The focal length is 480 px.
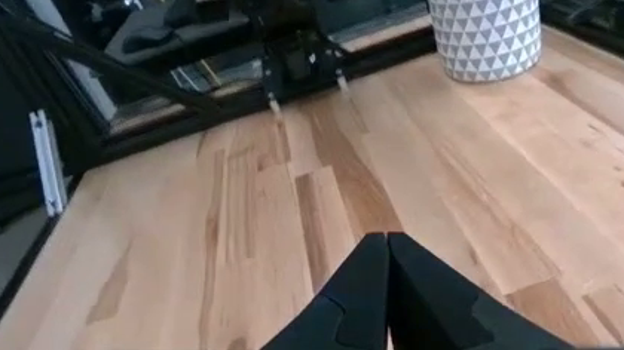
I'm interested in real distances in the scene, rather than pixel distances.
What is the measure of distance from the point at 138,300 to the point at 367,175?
251 mm

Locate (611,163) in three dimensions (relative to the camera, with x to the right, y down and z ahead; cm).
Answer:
(26.1, -1.0, 40.4)

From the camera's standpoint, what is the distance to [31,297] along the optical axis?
513 mm

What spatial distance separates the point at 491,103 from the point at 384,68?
0.776 feet

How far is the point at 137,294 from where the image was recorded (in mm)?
460

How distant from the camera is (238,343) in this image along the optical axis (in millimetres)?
370

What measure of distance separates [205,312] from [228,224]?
0.388 ft

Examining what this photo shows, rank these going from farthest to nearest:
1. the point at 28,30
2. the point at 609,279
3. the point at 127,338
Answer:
the point at 28,30
the point at 127,338
the point at 609,279

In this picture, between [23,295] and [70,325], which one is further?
[23,295]

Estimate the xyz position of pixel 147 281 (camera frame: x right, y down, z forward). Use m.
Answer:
(-0.156, 0.102, 0.473)

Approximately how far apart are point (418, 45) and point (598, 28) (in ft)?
0.832

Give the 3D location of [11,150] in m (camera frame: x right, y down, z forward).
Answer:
(-0.449, -0.037, 0.747)

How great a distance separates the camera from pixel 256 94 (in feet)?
2.514

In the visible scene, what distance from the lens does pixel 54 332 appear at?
451 millimetres

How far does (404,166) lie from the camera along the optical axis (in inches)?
19.67

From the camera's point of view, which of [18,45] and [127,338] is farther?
[18,45]

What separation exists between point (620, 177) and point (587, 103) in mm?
134

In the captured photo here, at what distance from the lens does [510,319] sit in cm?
6.5

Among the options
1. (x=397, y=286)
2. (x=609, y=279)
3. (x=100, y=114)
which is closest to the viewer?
(x=397, y=286)

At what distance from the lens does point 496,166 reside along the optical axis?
1.483 feet

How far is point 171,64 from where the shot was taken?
1.136 meters

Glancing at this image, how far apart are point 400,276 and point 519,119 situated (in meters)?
0.476

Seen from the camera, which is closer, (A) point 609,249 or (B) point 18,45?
(A) point 609,249
